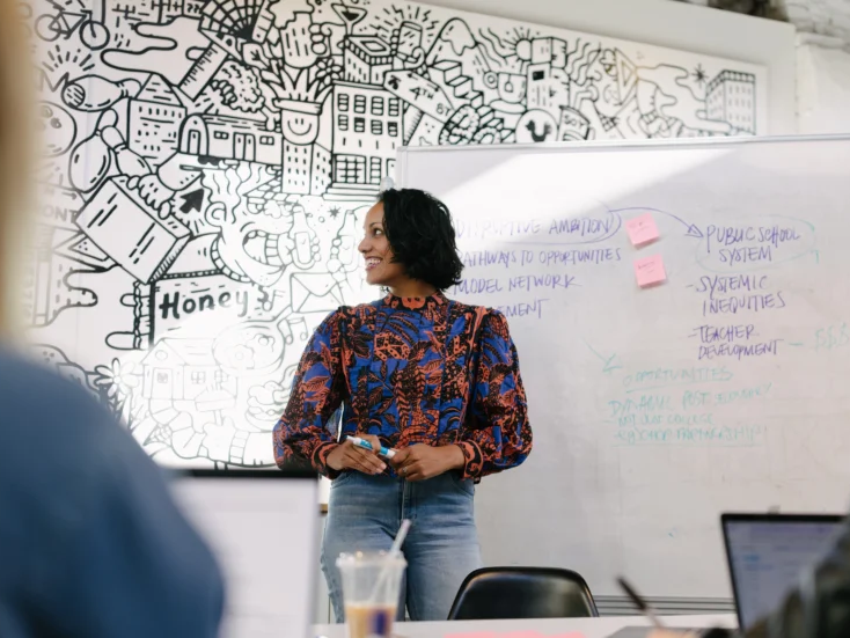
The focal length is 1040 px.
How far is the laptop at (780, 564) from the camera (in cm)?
131.2
